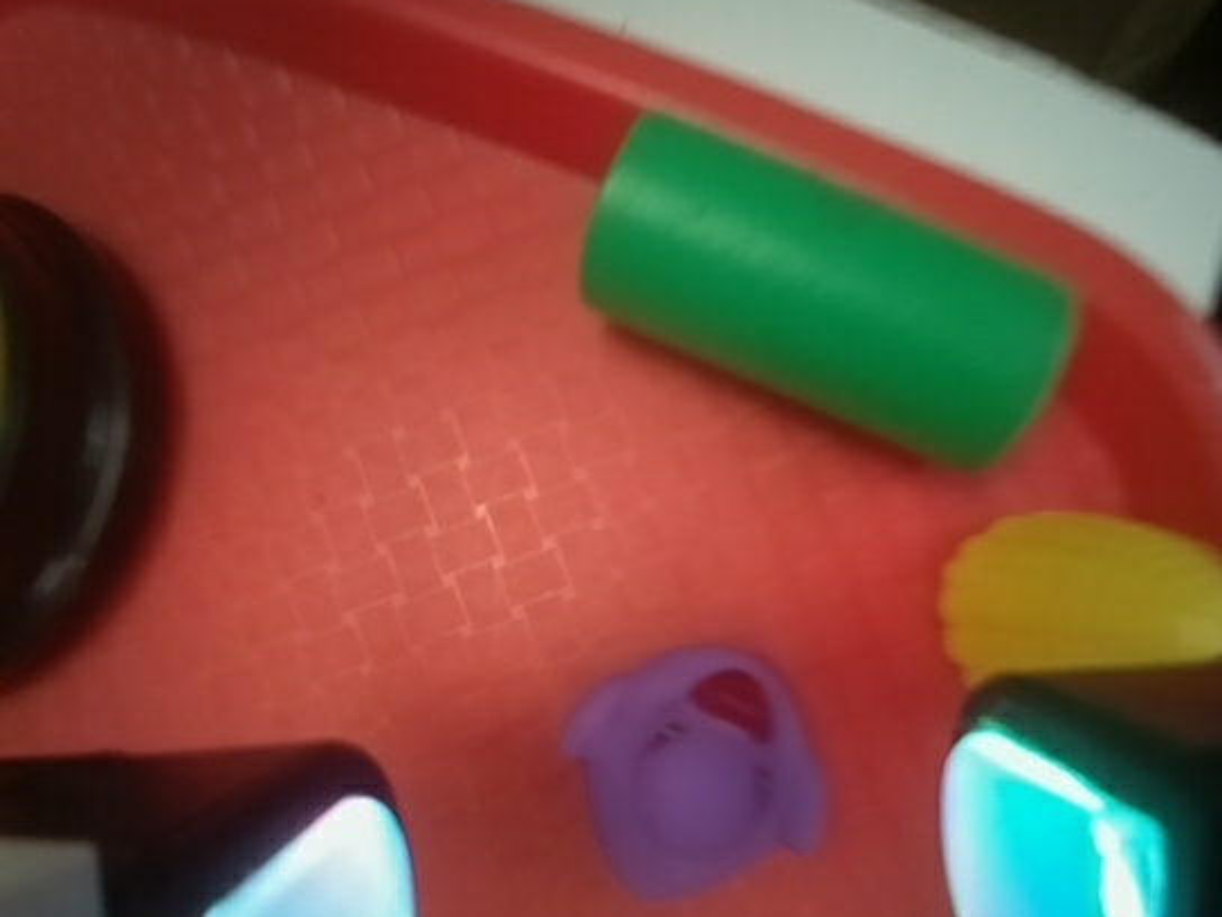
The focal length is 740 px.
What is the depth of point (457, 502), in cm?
11.5
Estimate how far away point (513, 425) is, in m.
0.12
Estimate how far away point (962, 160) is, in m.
0.12
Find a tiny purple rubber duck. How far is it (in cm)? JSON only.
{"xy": [706, 783], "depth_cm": 9.0}
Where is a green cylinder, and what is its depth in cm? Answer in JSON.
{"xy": [771, 273], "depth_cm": 9.3}
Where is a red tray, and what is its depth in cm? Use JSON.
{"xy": [452, 502], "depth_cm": 11.5}
